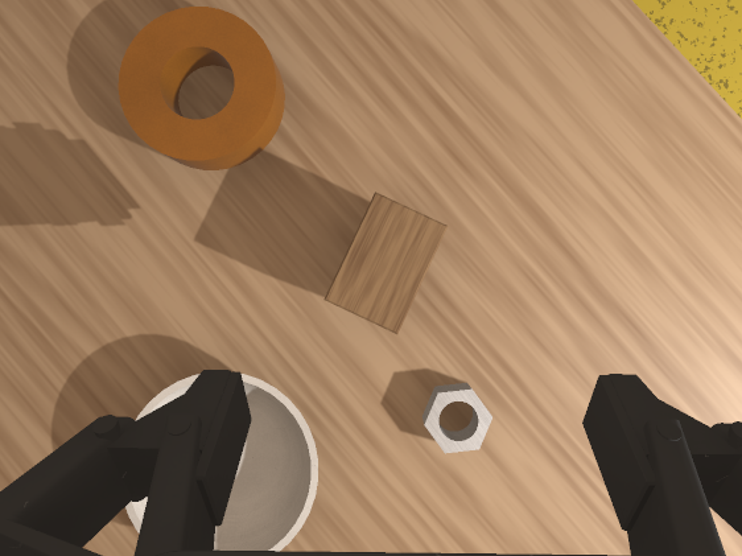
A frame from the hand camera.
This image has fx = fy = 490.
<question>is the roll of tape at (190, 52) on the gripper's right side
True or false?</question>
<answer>false</answer>
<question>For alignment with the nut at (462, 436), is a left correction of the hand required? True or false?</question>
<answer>false</answer>
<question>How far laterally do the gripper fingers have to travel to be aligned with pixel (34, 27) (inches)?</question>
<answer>About 6.9 in to the left, I think.</answer>
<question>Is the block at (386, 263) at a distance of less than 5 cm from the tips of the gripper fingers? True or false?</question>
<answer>false</answer>
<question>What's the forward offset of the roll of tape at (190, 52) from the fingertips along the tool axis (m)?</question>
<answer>Estimated 0.148 m.</answer>
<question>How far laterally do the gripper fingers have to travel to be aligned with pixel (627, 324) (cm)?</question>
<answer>From here, 10.2 cm to the right.</answer>
